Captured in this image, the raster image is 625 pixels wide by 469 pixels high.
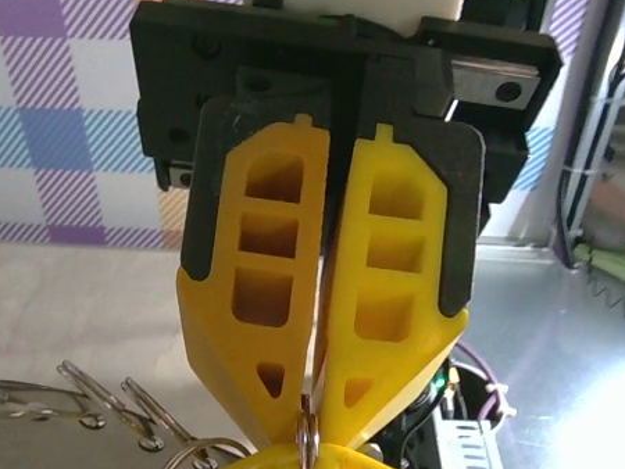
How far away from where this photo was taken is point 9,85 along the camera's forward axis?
2.341ft

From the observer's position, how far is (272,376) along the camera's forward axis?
0.310 feet

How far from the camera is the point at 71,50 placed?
2.261ft

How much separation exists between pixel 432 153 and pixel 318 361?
0.151 ft

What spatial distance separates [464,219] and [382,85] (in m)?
0.032

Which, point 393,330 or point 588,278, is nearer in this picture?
point 393,330

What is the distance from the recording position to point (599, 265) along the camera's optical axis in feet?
2.322

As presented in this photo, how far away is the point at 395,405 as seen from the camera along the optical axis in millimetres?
97

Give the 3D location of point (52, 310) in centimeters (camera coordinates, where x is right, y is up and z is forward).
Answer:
(-29.7, -8.6, 60.8)

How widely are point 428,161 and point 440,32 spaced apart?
3.7 centimetres

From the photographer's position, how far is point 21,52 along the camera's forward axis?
2.273 ft

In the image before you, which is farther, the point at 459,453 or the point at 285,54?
the point at 459,453

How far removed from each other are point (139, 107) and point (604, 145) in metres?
0.692

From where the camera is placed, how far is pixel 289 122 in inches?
4.31

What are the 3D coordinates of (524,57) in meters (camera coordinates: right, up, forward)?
(0.049, 0.041, 0.131)

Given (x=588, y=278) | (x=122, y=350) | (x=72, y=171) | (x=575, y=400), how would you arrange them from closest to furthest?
1. (x=575, y=400)
2. (x=122, y=350)
3. (x=588, y=278)
4. (x=72, y=171)

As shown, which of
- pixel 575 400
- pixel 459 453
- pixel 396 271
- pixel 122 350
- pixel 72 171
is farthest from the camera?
pixel 72 171

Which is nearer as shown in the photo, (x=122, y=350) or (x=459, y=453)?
(x=459, y=453)

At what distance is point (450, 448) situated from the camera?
0.463 m

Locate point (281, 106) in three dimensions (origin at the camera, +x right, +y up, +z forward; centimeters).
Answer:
(-0.6, 2.6, 11.1)

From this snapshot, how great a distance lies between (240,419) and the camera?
9.7cm

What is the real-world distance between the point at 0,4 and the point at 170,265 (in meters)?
0.375
